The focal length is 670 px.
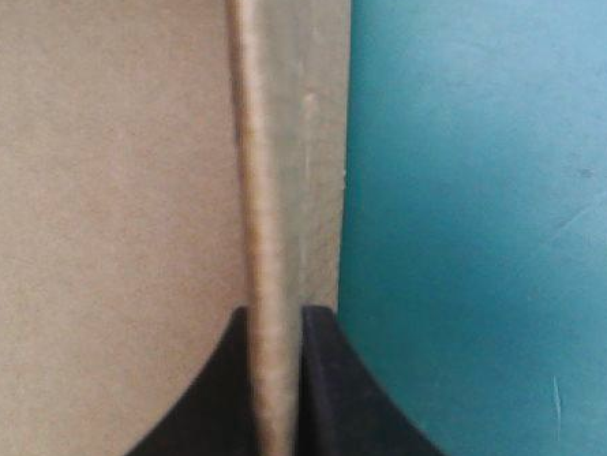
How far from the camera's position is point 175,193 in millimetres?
193

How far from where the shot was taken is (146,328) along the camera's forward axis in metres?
0.203

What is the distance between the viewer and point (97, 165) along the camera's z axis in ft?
0.645

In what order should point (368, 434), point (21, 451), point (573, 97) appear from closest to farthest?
point (368, 434) → point (573, 97) → point (21, 451)

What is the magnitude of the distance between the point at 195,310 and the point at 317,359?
0.105 metres

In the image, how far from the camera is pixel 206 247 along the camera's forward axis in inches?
7.65

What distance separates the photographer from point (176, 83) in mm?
187

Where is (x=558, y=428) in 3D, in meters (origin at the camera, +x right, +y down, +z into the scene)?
(0.066, 0.051, 0.183)

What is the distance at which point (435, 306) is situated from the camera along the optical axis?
18.5cm

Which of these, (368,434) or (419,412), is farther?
(419,412)

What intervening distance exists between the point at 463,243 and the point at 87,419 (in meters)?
0.126

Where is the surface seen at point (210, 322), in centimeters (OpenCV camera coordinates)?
(-2.7, 2.8, 19.8)

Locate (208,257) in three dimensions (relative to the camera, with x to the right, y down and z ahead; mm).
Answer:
(-28, 8, 195)

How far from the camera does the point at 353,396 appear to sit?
0.297ft

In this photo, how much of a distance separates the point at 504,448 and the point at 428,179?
73 mm

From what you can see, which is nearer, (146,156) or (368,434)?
(368,434)

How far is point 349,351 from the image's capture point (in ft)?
0.338

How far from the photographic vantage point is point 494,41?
6.83 inches

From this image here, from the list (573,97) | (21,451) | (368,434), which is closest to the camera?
(368,434)

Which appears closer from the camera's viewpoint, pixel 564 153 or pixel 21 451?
pixel 564 153

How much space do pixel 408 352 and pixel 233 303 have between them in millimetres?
51

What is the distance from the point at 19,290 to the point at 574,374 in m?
0.161
